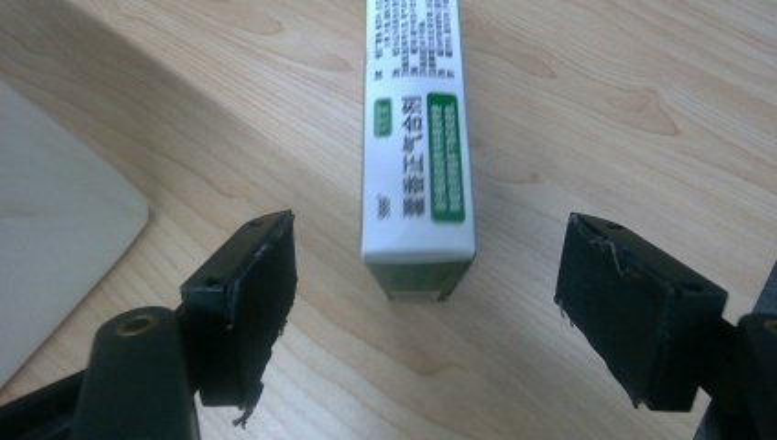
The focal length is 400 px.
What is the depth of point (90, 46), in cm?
23.6
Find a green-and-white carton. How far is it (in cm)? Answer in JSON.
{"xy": [416, 197], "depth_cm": 9.8}
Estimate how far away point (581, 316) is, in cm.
9.2
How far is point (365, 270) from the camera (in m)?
0.188
